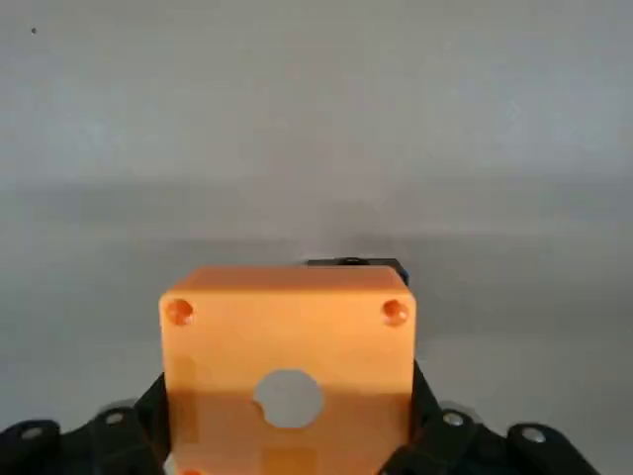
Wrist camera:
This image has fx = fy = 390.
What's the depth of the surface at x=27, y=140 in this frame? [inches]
approx. 10.7 inches
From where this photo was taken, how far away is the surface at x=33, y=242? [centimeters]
approx. 28.9 centimeters
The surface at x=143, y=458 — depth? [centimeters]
approx. 7.7 centimeters
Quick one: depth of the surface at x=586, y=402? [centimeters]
approx. 30.8 centimeters
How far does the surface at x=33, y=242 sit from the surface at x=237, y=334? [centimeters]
approx. 26.1 centimeters
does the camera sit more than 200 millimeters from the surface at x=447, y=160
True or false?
true
